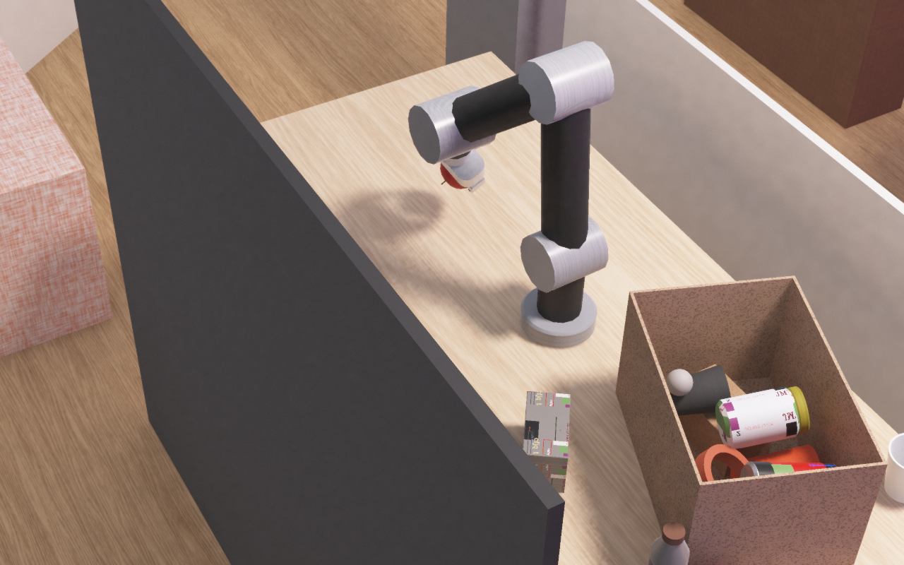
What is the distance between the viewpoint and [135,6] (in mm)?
2155

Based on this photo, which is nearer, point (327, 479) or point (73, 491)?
point (327, 479)

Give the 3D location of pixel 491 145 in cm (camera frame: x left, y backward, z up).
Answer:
(-7.7, -281.8, 26.6)

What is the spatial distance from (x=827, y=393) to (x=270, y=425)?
33.42 inches

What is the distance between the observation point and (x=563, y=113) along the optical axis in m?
2.13

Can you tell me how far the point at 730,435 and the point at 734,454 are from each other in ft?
0.10

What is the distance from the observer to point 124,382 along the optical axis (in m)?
3.30

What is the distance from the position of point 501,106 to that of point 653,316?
15.51 inches

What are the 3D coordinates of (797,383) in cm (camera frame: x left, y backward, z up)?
(-53.1, -224.2, -15.5)

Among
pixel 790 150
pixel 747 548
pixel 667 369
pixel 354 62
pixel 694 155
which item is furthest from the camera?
pixel 354 62

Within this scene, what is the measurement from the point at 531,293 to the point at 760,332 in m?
0.39

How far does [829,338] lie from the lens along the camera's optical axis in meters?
2.68

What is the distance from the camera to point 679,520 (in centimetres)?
202.9

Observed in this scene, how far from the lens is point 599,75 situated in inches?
83.86

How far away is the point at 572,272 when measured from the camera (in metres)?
2.31

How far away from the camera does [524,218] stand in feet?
8.71

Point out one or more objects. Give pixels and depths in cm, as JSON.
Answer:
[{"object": "box", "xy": [548, 434], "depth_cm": 216.0}, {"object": "jar", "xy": [762, 417], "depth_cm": 208.0}]

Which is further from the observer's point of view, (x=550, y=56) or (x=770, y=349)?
(x=770, y=349)
